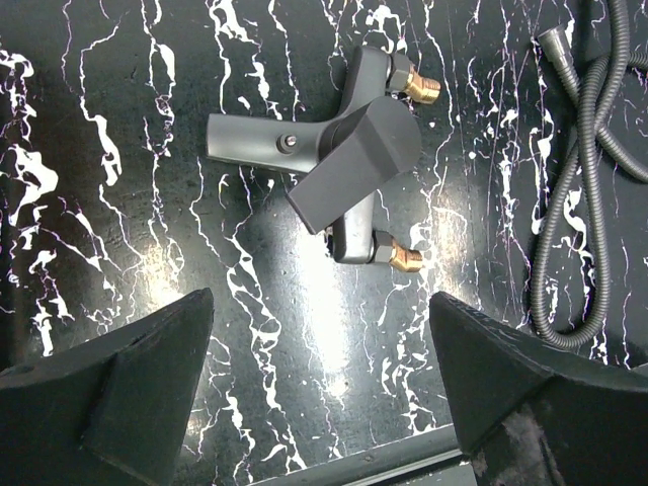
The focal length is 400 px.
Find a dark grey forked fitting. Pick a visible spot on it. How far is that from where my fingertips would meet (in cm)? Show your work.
Where the fingertips would meet: pixel (320, 298), depth ≈ 14.9 cm
Dark grey forked fitting: pixel (345, 156), depth ≈ 21.8 cm
Ahead = object depth - fingertip depth = 21.8 - 14.9 = 6.9 cm
Right of the fingertips ≈ 1.3 cm
Down from the fingertips ≈ -6.9 cm
Distance = √(ahead² + right² + down²) = √(6.9² + 1.3² + (-6.9)²) = 9.8 cm
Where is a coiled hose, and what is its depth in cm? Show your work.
Position in the image: (594, 105)
Opposite edges: (586, 341), (594, 62)
Size in the image = √((594 - 586)² + (341 - 62)²) = 279 px
Actual size ≈ 28.0 cm
Depth = focal length × actual size / size in the image = 400 × 28.0 / 279 = 40.1 cm
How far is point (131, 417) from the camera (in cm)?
8.7
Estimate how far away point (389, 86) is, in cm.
32.1
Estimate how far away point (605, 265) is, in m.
0.397
